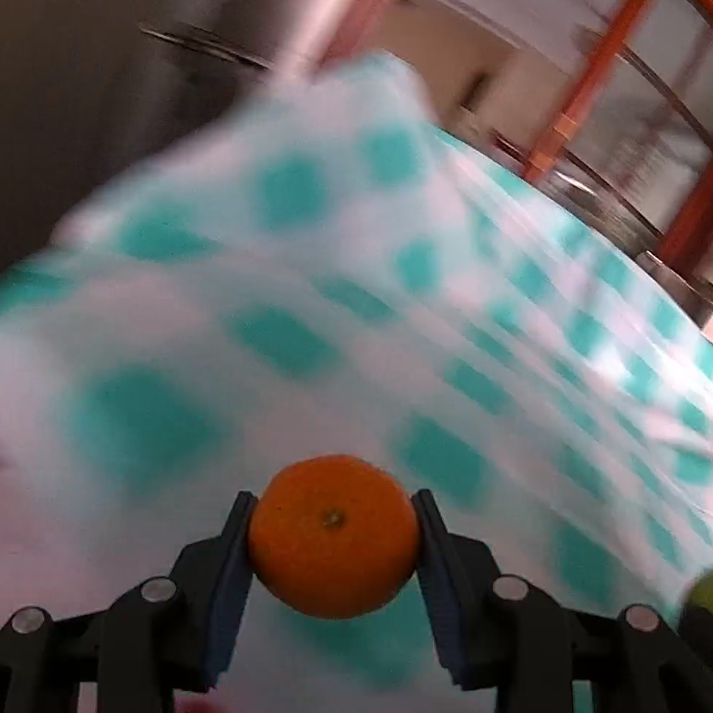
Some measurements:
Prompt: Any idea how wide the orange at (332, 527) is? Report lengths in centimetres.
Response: 3.9 centimetres

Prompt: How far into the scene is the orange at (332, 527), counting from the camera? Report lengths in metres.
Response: The camera is 0.096 metres from the orange at (332, 527).

